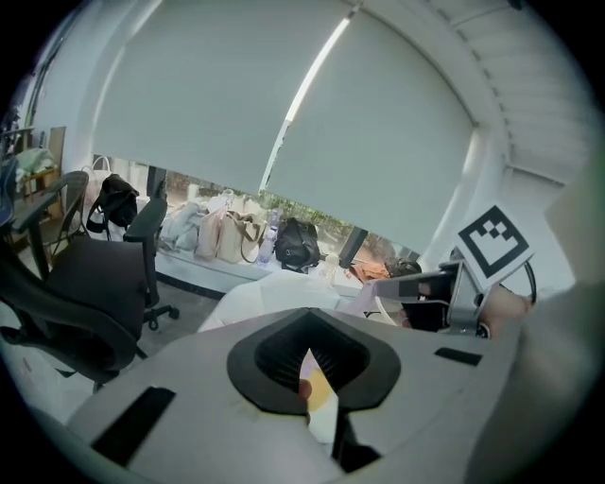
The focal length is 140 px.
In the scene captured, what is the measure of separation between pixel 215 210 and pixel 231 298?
1.543ft

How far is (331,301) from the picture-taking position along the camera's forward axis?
78.5 centimetres

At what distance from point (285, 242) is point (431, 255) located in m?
1.542

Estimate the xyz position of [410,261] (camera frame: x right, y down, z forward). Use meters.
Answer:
(1.064, 0.202, 1.234)

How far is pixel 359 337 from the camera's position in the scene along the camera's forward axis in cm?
6.6

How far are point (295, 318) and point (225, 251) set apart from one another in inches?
29.87

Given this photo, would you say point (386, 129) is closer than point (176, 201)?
Yes

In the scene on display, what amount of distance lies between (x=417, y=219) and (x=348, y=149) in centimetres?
90.6

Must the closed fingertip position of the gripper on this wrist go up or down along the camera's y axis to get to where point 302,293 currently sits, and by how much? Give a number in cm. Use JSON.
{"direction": "down", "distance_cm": 23.8}

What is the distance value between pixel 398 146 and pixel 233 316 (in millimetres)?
1388

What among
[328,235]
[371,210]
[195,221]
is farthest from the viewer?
[328,235]

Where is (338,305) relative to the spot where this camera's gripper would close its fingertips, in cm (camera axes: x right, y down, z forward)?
(19.4, 32.9, 67.8)

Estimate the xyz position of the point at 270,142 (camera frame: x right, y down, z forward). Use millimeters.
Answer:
(-190, -557, 696)

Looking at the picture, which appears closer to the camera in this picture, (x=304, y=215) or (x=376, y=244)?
(x=304, y=215)

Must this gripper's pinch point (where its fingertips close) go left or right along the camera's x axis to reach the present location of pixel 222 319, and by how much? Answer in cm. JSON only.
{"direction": "left", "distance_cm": 32.3}

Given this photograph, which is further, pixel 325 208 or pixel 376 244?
pixel 376 244

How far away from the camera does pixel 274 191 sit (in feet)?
2.712

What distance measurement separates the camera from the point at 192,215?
2.047 ft

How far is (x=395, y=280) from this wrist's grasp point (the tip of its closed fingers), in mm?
116

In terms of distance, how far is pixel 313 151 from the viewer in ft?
2.487

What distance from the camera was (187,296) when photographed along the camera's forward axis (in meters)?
0.797

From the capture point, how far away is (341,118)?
685 millimetres

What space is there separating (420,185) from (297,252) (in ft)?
3.770

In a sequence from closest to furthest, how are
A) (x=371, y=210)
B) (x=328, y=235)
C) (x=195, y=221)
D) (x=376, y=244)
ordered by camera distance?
(x=195, y=221)
(x=371, y=210)
(x=328, y=235)
(x=376, y=244)

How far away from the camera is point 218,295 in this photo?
868 mm

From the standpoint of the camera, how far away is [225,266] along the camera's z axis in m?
0.760

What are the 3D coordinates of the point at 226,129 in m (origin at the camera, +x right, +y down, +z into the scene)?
(-0.436, -0.627, 0.614)
